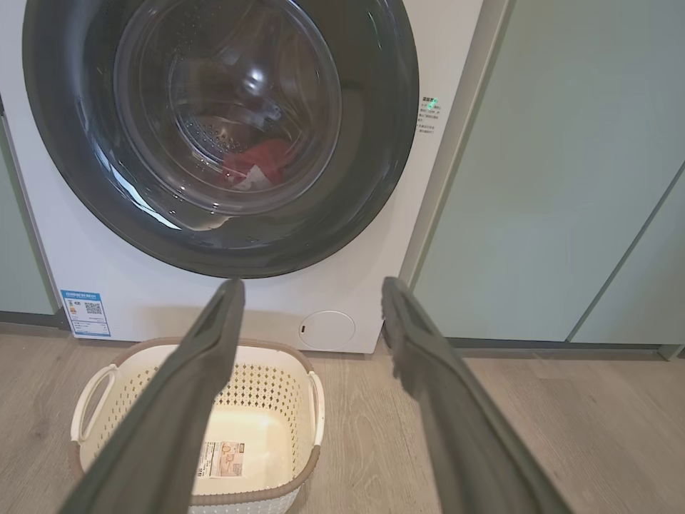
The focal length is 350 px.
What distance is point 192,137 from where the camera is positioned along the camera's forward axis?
19.24 inches

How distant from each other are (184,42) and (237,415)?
1.878 feet

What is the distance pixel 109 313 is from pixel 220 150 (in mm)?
379

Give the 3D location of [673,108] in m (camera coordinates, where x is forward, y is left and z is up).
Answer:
(0.536, -0.512, 0.230)

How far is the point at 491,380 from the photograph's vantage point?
31.39 inches

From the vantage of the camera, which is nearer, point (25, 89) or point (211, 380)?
point (211, 380)

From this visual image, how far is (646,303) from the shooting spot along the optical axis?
0.79 meters

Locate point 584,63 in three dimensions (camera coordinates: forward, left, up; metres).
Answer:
(0.476, -0.330, 0.265)

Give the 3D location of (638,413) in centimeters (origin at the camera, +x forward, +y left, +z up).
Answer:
(78.9, -65.4, -34.7)

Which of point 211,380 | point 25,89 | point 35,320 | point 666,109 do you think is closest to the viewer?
point 211,380

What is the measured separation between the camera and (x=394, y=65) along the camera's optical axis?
0.41 metres

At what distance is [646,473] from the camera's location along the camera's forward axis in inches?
25.97

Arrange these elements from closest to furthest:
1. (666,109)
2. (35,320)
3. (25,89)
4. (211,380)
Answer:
1. (211,380)
2. (25,89)
3. (666,109)
4. (35,320)

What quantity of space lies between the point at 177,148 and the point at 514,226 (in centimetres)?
56.0

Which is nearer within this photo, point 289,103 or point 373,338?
point 289,103

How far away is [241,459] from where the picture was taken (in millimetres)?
542

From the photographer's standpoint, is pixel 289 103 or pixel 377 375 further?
pixel 377 375

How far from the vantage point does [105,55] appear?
0.40 meters

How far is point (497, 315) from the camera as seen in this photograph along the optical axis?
742 mm

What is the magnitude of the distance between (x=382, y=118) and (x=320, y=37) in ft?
0.39

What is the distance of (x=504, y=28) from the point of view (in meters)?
0.44

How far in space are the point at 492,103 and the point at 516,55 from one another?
63mm

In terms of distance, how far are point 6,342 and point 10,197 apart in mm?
347
